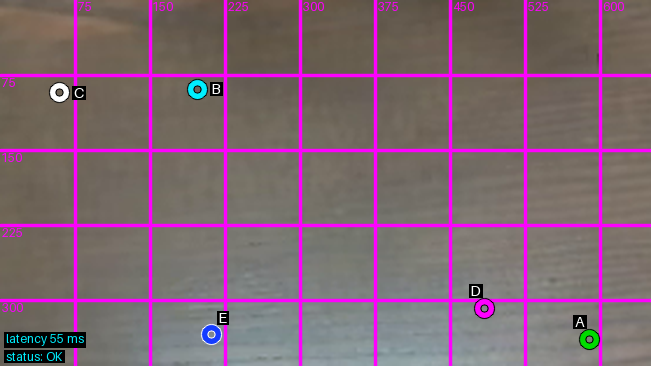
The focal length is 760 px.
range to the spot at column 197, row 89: 30.8 cm.
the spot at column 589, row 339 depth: 30.5 cm.
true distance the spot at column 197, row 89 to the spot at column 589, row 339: 18.7 cm.
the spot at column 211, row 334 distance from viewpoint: 30.7 cm.
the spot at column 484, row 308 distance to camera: 30.6 cm.
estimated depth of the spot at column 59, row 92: 30.9 cm.
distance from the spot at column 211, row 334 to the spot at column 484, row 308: 11.1 cm.
